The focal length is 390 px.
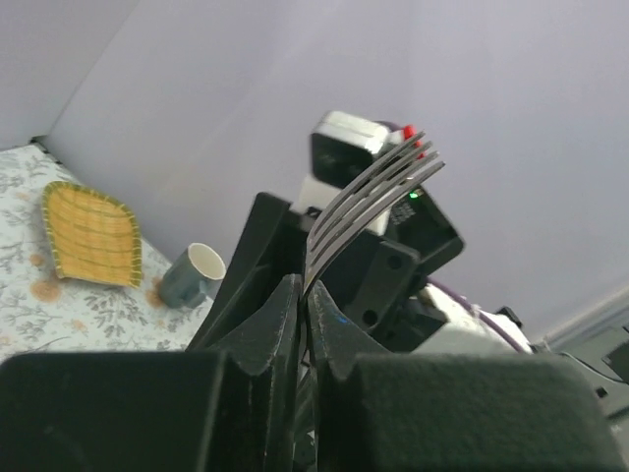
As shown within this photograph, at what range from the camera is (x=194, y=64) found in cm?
69.6

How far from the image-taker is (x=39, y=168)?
0.69 meters

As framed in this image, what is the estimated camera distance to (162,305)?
2.302ft

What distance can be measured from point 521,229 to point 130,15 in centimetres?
81.5

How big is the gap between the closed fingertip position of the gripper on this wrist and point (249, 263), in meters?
0.07

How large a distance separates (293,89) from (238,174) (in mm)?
192

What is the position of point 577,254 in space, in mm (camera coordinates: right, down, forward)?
(521, 28, 733)

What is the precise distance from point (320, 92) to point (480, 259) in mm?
438

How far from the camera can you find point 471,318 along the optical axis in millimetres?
395

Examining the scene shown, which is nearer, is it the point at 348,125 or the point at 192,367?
the point at 192,367

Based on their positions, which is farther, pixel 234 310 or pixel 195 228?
pixel 195 228

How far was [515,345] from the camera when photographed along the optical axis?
1.353 ft

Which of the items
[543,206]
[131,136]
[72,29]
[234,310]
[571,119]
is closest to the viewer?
[234,310]

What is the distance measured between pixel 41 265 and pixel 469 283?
0.75 meters

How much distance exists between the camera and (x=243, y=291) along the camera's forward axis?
0.21 m

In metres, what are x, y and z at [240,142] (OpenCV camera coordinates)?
(-0.127, -0.187, 0.739)

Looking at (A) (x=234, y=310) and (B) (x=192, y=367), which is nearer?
(B) (x=192, y=367)

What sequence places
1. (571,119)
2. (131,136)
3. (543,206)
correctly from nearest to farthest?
(571,119) < (543,206) < (131,136)

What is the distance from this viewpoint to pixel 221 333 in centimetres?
19.5

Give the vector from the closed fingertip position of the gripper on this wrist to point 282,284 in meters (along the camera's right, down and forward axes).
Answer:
(-0.007, -0.003, -0.018)

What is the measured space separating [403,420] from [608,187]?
0.84m

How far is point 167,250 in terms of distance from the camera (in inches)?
32.86

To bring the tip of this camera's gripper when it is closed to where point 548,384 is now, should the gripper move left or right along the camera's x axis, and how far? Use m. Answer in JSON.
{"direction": "right", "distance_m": 0.021}

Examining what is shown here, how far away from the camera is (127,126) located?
0.75m

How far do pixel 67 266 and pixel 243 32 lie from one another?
19.03 inches

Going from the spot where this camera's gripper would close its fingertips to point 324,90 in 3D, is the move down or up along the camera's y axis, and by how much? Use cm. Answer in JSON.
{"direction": "up", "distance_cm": 28.2}

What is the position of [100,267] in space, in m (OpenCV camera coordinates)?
(-0.337, 0.046, 0.625)
